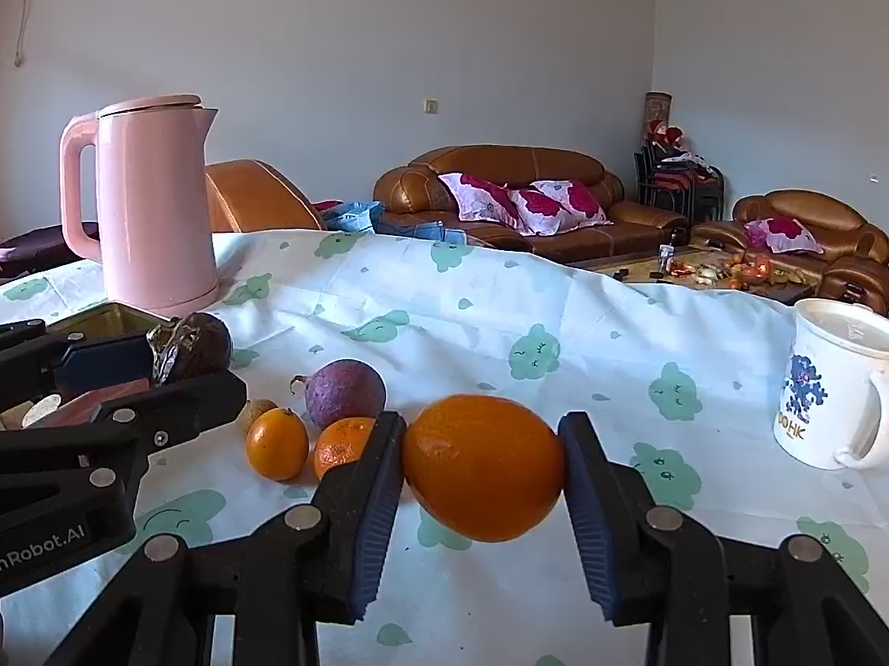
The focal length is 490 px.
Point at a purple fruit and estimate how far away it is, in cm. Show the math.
Position in the image: (347, 388)
Edge pixels: (305, 401), (383, 381)
Size in pixels = √((383 − 305)² + (401 − 381)²) = 81 px
Real size ≈ 4.7 cm
Depth = focal length × real size ÷ size in pixels = 490 × 4.7 ÷ 81 = 28.4 cm
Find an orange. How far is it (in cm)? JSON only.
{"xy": [483, 463], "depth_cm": 10.0}
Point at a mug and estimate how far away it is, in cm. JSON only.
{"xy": [838, 417], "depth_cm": 24.2}
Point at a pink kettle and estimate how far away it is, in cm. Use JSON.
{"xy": [155, 249], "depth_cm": 41.1}
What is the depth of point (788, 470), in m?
0.258
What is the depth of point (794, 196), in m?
3.131
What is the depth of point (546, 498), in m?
0.101
